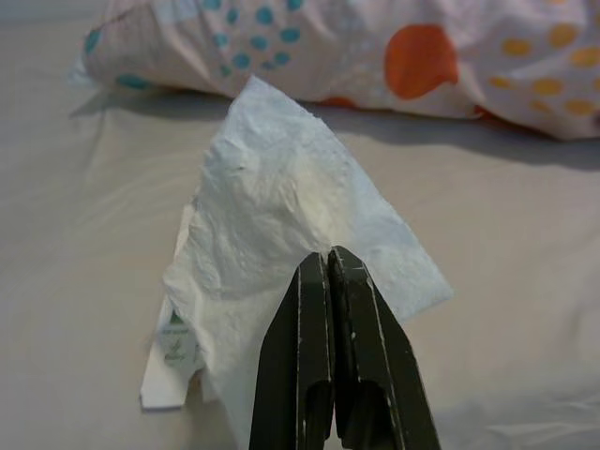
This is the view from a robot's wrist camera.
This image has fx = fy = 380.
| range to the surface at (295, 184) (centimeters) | 13 |
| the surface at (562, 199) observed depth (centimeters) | 27 |
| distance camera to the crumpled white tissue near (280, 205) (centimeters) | 13 |
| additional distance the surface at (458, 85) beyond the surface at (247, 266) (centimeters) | 13 |
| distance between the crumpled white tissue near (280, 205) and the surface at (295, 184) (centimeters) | 1 |
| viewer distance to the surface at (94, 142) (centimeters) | 40 |
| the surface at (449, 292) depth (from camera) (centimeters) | 12 |
